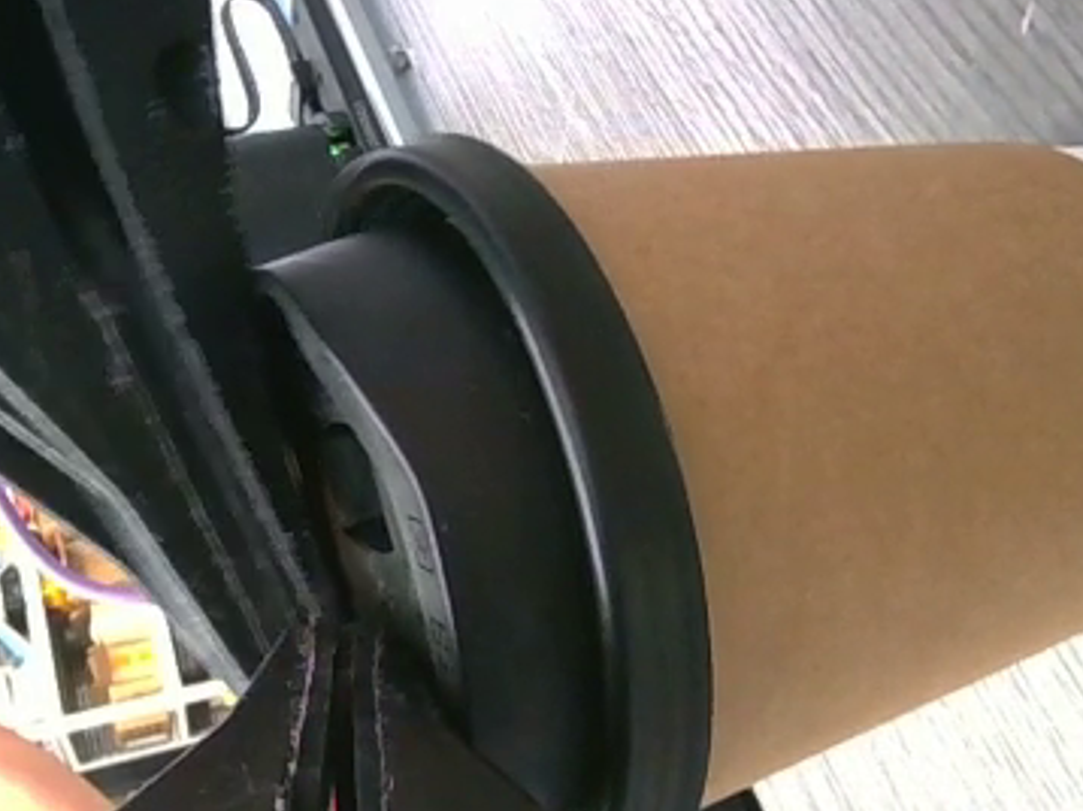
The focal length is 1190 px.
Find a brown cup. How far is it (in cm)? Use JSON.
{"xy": [945, 373], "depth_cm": 11.6}
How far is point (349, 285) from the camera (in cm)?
12.1
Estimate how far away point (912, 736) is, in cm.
21.7
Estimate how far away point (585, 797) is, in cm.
11.4
